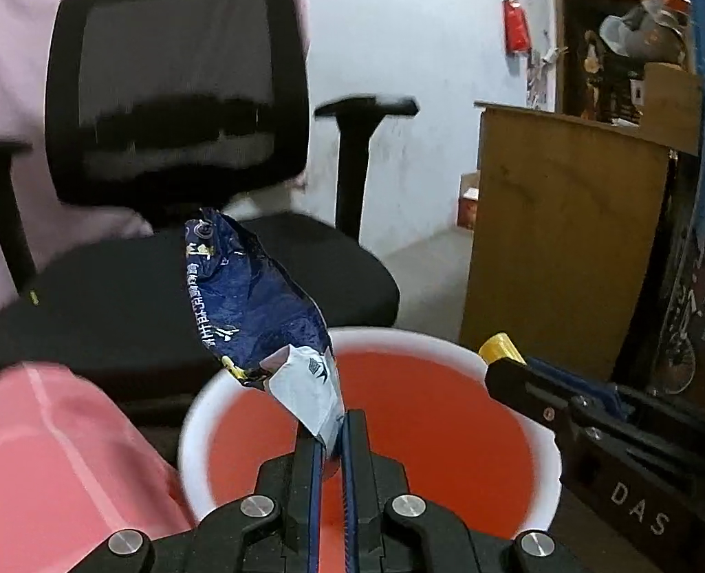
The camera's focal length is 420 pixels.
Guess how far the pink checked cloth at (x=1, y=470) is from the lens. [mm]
about 160 millimetres
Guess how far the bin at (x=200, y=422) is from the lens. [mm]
about 287 millimetres
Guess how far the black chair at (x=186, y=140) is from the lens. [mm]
about 669 millimetres
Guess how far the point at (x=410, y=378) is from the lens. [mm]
about 397 millimetres
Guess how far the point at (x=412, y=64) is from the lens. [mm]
about 1670 millimetres
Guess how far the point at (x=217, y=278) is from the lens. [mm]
about 115 millimetres
